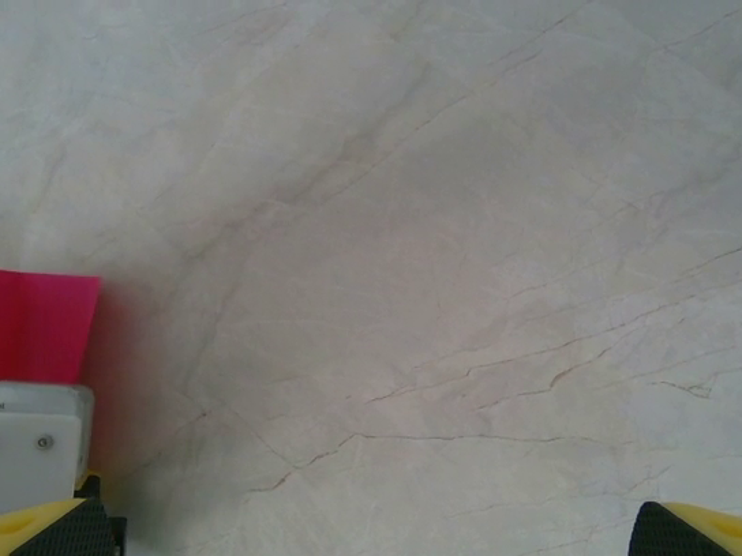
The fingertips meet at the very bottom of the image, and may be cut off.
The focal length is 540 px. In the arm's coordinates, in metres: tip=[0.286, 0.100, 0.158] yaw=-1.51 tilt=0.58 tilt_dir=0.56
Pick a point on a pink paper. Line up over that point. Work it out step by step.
Pink paper: pixel (6, 326)
Where the gripper would land: (473, 420)
Gap right in the picture ≈ -0.240 m
Gap up in the picture ≈ 0.047 m
Picture right, in the arm's axes = (cos(yaw), sin(yaw)) = (cos(-1.51), sin(-1.51)) = (0.061, -0.998)
Picture up, in the arm's axes = (-sin(yaw), cos(yaw)) = (0.998, 0.061)
Move = gap right × picture right + gap up × picture up = -0.240 × (0.061, -0.998) + 0.047 × (0.998, 0.061) = (0.032, 0.242) m
Goal = tip + move = (0.286, 0.100) + (0.032, 0.242) = (0.318, 0.342) m
Length of the move = √(0.032² + 0.242²) = 0.244 m
Lined up to begin with (within 0.02 m)? 0.244 ≥ 0.02, so no
